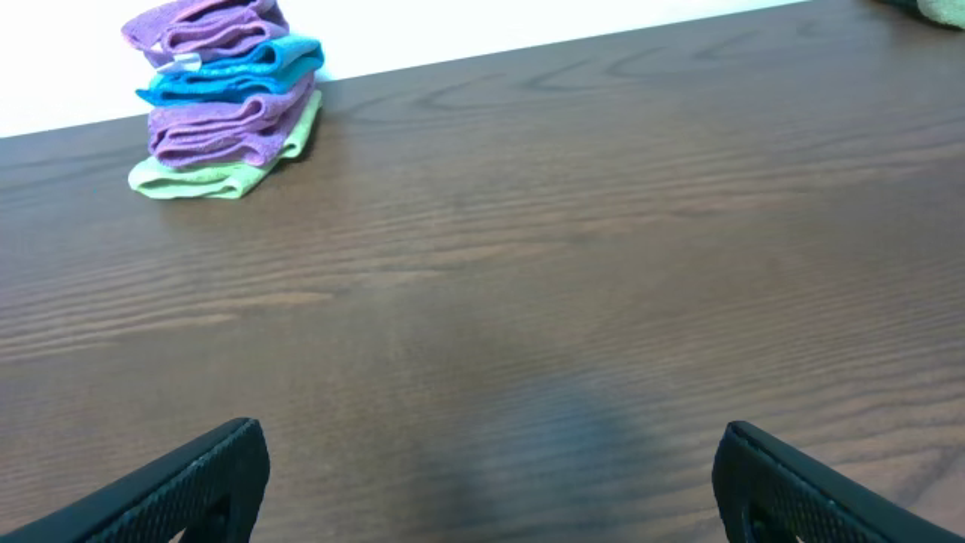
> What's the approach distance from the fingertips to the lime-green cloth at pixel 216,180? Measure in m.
0.323
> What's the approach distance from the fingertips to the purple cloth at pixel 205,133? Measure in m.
0.329
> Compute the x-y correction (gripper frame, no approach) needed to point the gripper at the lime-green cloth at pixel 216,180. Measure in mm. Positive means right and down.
-223, 36
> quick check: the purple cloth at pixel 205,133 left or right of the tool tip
left
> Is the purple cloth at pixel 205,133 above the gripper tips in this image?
yes
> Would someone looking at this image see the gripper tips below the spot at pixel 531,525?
no
